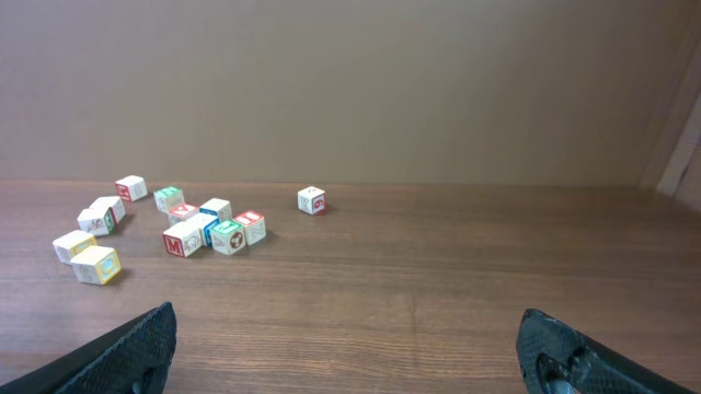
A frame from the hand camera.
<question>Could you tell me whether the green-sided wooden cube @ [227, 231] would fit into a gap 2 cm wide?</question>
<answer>No</answer>
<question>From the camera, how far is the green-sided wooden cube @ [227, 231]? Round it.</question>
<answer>The camera is 43 cm from the green-sided wooden cube @ [227, 231].</answer>
